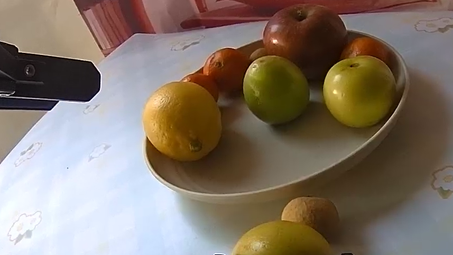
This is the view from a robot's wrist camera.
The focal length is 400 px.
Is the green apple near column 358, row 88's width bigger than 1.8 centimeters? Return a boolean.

True

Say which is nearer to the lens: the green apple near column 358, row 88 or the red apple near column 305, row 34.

The green apple.

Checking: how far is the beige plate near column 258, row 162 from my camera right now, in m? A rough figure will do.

Roughly 0.26 meters.

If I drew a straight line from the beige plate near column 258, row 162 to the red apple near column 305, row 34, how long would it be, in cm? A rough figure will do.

Roughly 10 centimeters.

